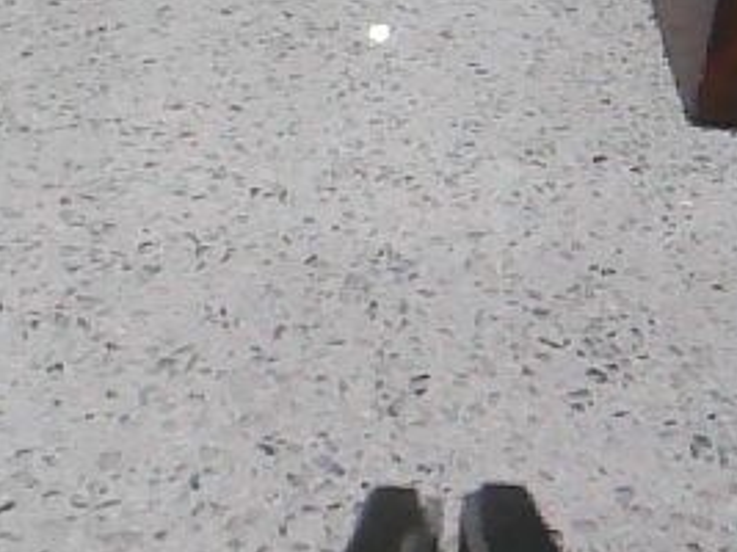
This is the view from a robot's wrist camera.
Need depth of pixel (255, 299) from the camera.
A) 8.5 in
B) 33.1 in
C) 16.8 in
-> A
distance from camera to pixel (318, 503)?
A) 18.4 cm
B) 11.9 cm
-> A
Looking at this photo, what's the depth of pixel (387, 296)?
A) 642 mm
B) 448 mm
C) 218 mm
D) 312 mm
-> C
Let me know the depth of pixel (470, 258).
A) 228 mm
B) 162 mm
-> A
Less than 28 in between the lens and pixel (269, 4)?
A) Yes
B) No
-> A
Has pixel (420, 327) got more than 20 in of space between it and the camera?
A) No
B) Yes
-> A
